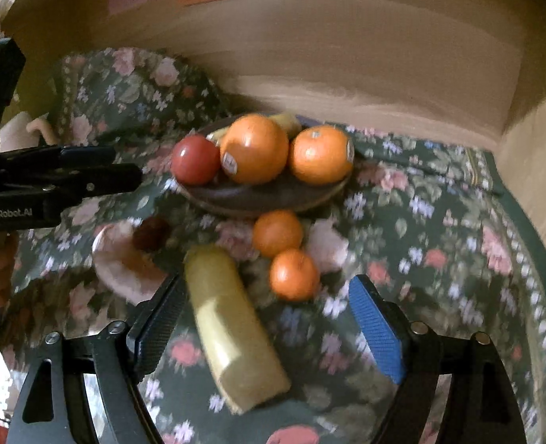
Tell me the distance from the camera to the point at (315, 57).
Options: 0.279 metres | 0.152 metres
0.279 metres
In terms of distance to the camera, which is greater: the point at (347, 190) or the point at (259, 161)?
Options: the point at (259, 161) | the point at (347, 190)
the point at (347, 190)
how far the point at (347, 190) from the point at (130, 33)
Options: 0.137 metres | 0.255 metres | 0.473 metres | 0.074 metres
0.473 metres
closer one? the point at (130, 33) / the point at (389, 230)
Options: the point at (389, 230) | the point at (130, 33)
the point at (389, 230)
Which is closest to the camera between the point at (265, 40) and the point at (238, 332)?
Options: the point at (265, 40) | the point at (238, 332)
the point at (238, 332)
